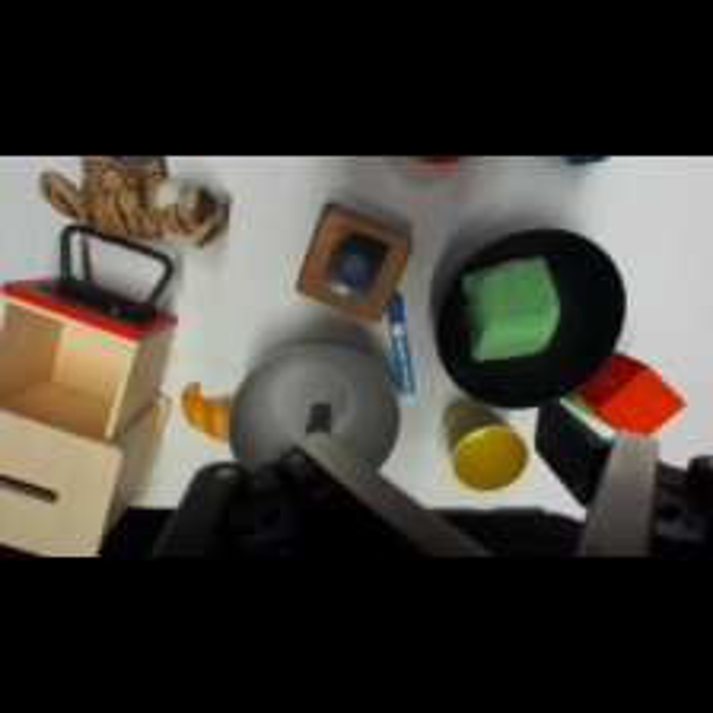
Give the depth of the point at [135, 405] relative to the camera.
Answer:
Its depth is about 39.2 cm.
Calculate the distance from the wooden block seen at [354, 262] to the blue pen seen at [399, 342].
Answer:
Estimated: 10.1 cm.
What is the distance between the camera and the black bowl seen at [593, 342]?
Answer:
Looks like 38.1 cm.
What's the camera's distance to the blue pen seen at [399, 342]?
Answer:
The camera is 41.4 cm from the blue pen seen at [399, 342].
Check whether the distance from the camera to the point at [77, 348] is below 28 cm. True or false?
Answer:
False.
Distance, the point at [135, 405] to the black bowl seen at [593, 342]?
Answer:
I get 46.4 cm.
